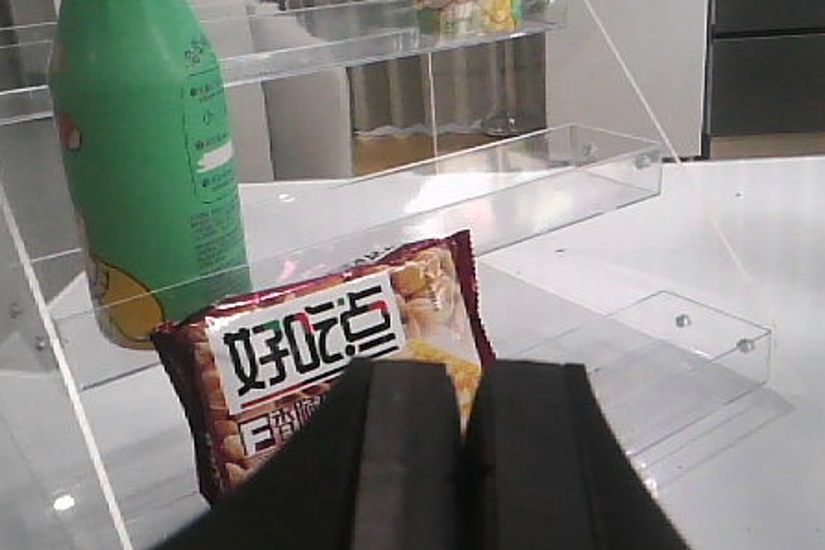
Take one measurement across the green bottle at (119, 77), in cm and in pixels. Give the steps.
Physical size ≈ 6.2 cm
Edge pixels: (51, 90), (216, 59)
Apparent size = √((216 − 51)² + (90 − 59)²) = 168 px
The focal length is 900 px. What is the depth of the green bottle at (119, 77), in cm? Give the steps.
Distance = focal length × physical size / apparent size = 900 × 6.2 / 168 = 33.2 cm
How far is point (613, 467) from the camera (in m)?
0.09
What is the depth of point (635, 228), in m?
0.76
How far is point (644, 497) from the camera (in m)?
0.09
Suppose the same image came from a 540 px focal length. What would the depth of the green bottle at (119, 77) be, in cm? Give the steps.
Distance = focal length × physical size / apparent size = 540 × 6.2 / 168 = 19.9 cm
